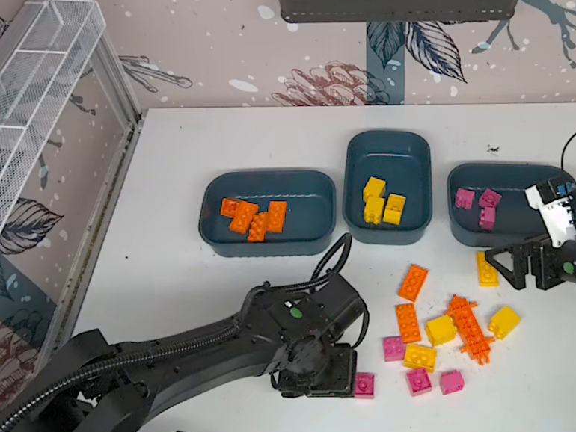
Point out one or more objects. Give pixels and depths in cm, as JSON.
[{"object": "yellow lego upright", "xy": [396, 204], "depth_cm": 105.4}, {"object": "pink lego", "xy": [490, 199], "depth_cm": 106.5}, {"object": "white wire mesh shelf", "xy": [7, 110], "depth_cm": 81.2}, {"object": "yellow square lego", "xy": [503, 322], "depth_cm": 89.7}, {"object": "yellow lego", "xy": [417, 357], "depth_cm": 87.2}, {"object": "orange fence lego piece", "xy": [476, 342], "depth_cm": 88.1}]
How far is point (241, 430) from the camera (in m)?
0.82
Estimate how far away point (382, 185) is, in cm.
108.4
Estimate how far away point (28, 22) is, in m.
0.88
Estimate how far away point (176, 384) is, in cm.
48.5
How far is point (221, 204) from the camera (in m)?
1.05
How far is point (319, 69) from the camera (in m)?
1.22
